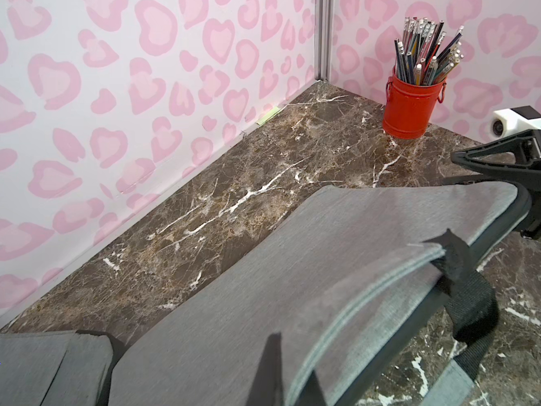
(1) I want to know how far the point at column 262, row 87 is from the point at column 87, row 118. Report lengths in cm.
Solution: 36.1
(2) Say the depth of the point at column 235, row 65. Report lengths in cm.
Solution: 55.9
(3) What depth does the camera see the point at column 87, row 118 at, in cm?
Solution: 42.1
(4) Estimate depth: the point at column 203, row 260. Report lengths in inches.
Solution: 17.9
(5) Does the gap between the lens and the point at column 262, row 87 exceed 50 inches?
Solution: No.
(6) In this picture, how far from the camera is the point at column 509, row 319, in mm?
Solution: 349
